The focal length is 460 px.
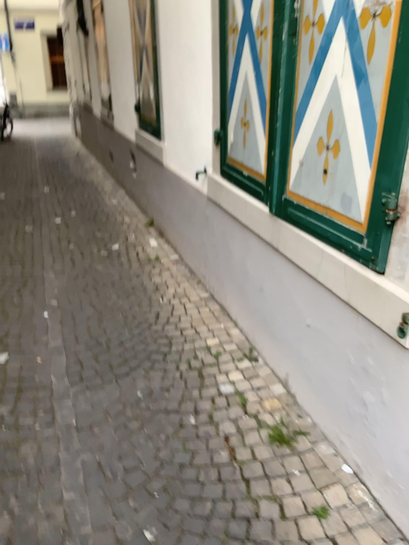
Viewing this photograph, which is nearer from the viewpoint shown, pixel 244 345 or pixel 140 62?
pixel 244 345

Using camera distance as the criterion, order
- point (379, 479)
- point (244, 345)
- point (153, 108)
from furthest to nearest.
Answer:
point (153, 108), point (244, 345), point (379, 479)

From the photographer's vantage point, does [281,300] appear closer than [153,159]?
Yes

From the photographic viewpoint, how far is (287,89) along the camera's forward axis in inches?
73.0

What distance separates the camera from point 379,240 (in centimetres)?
146

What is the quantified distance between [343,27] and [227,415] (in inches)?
63.9

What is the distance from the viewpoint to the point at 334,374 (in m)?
1.82

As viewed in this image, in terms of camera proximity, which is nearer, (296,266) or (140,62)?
(296,266)

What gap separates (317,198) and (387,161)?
421mm

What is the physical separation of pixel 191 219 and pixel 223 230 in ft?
2.22

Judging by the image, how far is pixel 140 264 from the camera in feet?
12.8

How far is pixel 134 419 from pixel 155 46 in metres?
3.13

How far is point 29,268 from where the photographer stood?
3885 mm

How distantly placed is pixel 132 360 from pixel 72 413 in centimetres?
48

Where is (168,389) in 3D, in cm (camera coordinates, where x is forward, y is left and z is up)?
(233, 19, -60)

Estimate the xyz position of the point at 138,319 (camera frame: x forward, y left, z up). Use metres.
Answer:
(3.00, 0.44, -0.32)

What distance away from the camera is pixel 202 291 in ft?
10.8

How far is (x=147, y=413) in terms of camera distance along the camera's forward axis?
2186 mm

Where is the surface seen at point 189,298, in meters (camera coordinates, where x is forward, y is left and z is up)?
(3.22, 0.11, -0.19)

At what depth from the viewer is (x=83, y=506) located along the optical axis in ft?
5.66

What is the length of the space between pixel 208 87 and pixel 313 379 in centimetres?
180

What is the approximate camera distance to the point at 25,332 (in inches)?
115

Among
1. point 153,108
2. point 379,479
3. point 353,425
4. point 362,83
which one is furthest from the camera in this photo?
point 153,108
